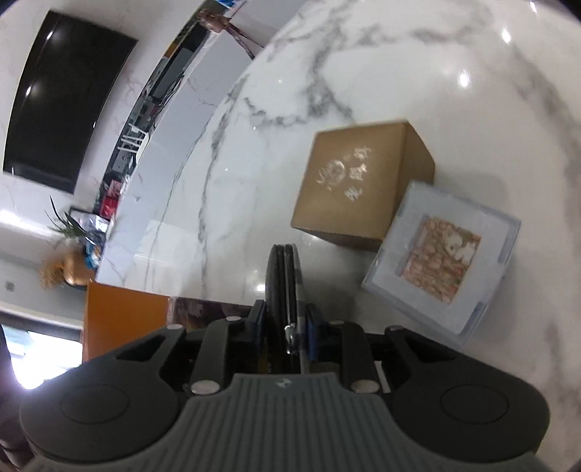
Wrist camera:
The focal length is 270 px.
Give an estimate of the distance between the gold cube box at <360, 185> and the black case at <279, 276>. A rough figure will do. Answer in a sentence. The straight-line distance between the gold cube box at <360, 185> and the black case at <279, 276> is 6cm.
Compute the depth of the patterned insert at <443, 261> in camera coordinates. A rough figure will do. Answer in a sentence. From where the picture was taken, the patterned insert at <443, 261> is about 8cm away.
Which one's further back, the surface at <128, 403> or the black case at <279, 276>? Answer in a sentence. Of the surface at <128, 403> and the black case at <279, 276>, the more distant from the viewpoint is the black case at <279, 276>.
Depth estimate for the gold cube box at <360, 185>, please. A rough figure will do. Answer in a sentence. The camera sees the gold cube box at <360, 185> at a depth of 12cm.
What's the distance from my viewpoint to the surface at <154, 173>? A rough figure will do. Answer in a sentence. The surface at <154, 173> lies at roughly 153cm from the camera.
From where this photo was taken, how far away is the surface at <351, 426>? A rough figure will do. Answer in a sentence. The surface at <351, 426> is at a depth of 4cm.
